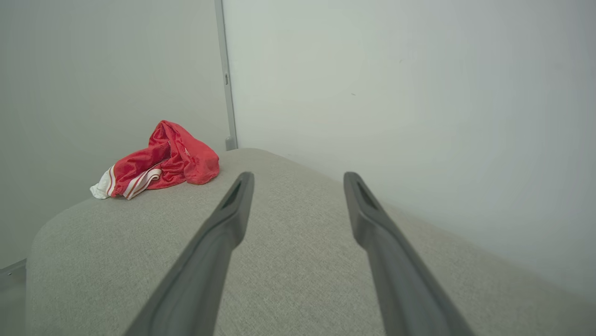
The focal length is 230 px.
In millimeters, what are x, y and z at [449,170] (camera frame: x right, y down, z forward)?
(339, 10, 494)

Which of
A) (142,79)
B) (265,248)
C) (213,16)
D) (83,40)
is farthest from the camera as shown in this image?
(213,16)

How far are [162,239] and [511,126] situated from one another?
2.062ft

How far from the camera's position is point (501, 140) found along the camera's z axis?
1.367ft

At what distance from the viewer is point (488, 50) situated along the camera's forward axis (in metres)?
0.39

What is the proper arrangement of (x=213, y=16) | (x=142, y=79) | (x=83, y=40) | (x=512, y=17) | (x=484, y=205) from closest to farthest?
(x=512, y=17) → (x=484, y=205) → (x=83, y=40) → (x=142, y=79) → (x=213, y=16)

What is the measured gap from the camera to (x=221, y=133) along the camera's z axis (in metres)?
1.03

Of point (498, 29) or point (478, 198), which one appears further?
point (478, 198)

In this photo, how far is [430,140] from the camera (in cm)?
50.5

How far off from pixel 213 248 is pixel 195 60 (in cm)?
94.9

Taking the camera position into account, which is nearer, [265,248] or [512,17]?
[265,248]

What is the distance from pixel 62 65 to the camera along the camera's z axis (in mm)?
582

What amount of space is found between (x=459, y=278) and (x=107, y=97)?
962mm

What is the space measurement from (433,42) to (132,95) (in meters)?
0.87

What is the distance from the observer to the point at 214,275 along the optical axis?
6.6 centimetres

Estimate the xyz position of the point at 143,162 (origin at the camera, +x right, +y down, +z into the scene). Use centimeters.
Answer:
(-31.7, -0.7, 46.3)

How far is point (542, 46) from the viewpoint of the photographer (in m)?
0.34

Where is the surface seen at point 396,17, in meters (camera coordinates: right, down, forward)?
(0.218, -0.322, 0.480)

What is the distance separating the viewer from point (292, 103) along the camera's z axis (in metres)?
0.77

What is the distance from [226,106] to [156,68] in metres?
0.31

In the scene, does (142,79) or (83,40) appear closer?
(83,40)

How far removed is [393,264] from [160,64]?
0.94 metres

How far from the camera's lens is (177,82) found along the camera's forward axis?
821 millimetres
